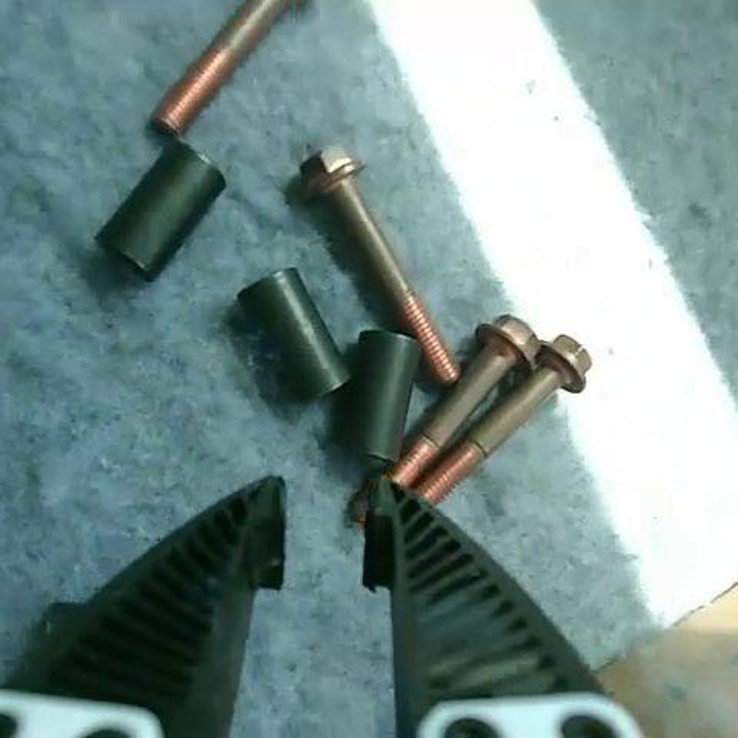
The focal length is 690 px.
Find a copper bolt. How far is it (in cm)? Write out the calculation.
Pixel: (563, 360)
Edge pixels: (459, 483), (580, 346)
Apparent span = √((580 − 459)² + (483 − 346)²) = 183 px
Physical span ≈ 5.4 cm
Depth = focal length × physical span ÷ apparent span = 690 × 5.4 ÷ 183 = 20.4 cm
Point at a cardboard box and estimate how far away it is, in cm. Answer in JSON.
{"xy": [724, 675], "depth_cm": 18.8}
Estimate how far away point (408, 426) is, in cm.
20.1
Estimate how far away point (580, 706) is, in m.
0.076
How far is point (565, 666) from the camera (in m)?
0.083
